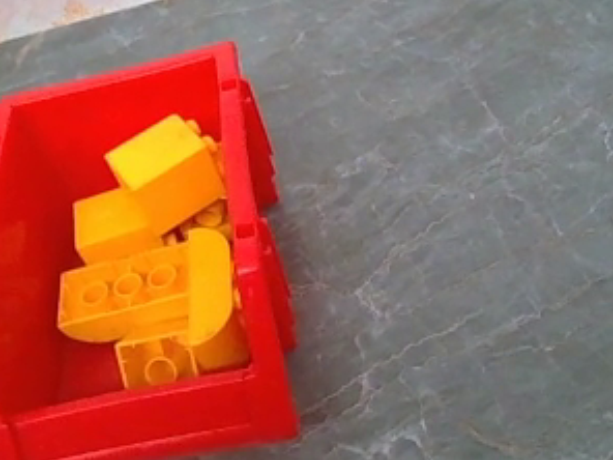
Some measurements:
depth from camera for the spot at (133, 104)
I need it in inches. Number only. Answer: 15.3
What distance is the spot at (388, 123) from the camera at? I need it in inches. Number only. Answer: 17.2
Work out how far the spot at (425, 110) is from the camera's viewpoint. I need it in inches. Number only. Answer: 17.2
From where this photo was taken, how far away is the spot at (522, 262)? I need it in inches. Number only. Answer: 14.1
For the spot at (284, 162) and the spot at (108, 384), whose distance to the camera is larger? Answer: spot at (284, 162)
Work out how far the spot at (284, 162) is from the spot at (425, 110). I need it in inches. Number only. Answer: 3.2
